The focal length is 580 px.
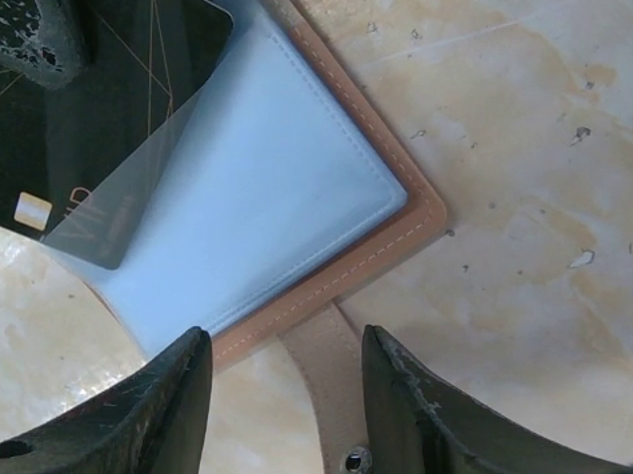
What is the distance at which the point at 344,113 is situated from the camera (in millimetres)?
133

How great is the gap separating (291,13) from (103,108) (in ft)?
0.16

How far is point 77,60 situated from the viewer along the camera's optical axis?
0.393 ft

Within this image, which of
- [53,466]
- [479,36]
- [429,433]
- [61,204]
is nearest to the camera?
[53,466]

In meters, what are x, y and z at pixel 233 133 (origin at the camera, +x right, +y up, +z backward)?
(-0.020, 0.025, -0.139)

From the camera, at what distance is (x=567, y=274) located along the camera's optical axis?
142mm

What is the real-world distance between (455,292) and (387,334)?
0.088 feet

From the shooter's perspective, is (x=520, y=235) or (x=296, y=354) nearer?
(x=520, y=235)

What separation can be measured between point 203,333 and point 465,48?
0.09 metres

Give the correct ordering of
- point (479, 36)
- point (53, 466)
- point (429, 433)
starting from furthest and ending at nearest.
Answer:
point (479, 36), point (429, 433), point (53, 466)

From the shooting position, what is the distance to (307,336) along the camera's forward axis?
0.16 meters

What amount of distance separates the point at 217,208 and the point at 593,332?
0.10 meters

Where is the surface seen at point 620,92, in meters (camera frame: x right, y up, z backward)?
(0.065, 0.031, -0.126)

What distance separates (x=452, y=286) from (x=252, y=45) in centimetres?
7.8

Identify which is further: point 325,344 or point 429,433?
point 325,344

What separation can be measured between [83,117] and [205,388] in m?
0.07

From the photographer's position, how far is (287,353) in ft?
0.56

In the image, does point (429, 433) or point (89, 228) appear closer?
point (429, 433)

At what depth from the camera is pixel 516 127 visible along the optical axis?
0.13 m

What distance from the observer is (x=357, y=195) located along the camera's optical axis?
137 millimetres

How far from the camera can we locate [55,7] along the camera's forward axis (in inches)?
4.24

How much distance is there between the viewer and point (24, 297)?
191 millimetres

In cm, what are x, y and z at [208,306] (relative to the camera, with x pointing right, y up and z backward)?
(-3.0, -1.9, -15.8)
